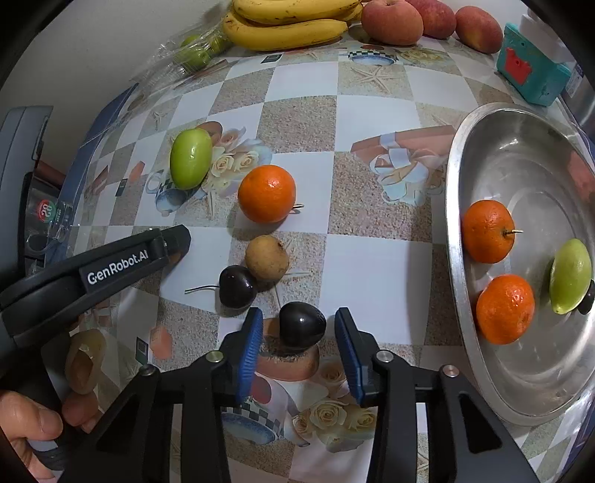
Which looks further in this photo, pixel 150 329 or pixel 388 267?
pixel 150 329

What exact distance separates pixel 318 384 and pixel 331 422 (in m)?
0.029

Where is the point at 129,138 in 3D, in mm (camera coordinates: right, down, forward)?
(-251, -176, 240)

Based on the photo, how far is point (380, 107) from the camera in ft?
0.476

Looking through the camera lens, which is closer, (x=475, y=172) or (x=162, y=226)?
(x=475, y=172)

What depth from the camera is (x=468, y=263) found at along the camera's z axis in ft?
0.342

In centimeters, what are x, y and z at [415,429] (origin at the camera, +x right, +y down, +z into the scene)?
(3.2, 4.6, 4.1)

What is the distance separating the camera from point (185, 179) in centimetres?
15.5

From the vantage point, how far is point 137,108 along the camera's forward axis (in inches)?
10.48

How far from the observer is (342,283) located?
13.2 centimetres

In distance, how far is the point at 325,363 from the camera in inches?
4.91

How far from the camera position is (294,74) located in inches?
6.86

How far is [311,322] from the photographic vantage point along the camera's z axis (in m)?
0.115

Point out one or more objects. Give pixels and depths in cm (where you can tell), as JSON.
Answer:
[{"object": "stemmed dark cherry", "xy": [237, 286], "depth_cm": 12.9}, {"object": "teal box", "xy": [527, 70]}, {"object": "glossy checked oilcloth", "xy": [372, 260], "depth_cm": 13.0}, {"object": "dark plum-like fruit", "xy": [302, 328], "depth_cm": 11.4}]

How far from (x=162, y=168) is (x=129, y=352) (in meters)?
0.193

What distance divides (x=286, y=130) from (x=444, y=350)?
19.3 cm

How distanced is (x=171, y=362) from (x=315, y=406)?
0.387 feet

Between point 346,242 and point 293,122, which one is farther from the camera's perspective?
point 293,122
